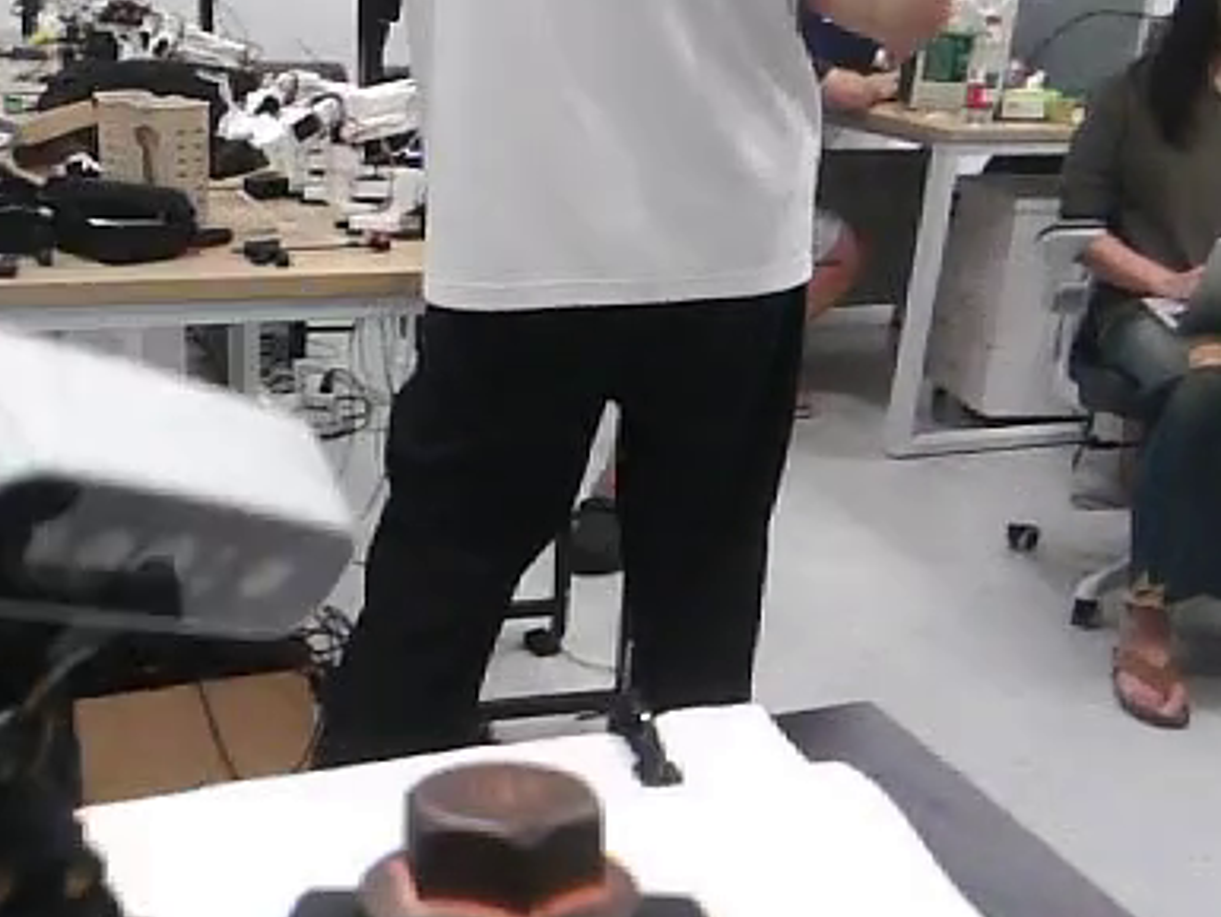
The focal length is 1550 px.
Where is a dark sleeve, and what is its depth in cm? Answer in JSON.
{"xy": [1092, 179], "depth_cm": 292.6}
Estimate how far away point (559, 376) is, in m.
1.442
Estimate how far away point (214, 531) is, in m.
0.202
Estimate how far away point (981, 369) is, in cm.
351.1
